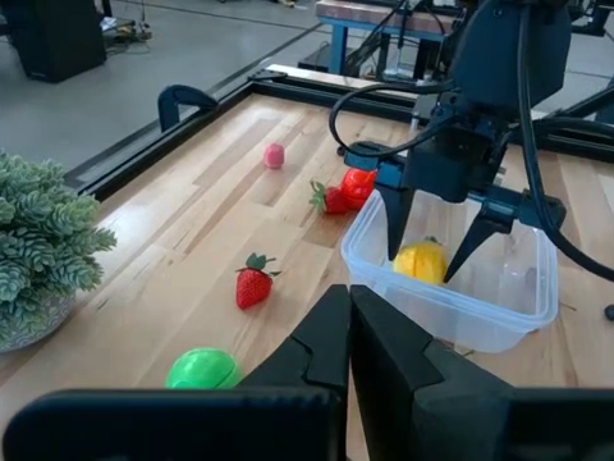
In camera coordinates, the tub near 507,315 has a depth of 29 cm.
In camera coordinates, the point at 470,288 has a depth of 40 cm.
In camera coordinates, the point at 491,364 has a depth of 33 cm.
In camera coordinates, the point at 590,415 has a depth of 3 cm.
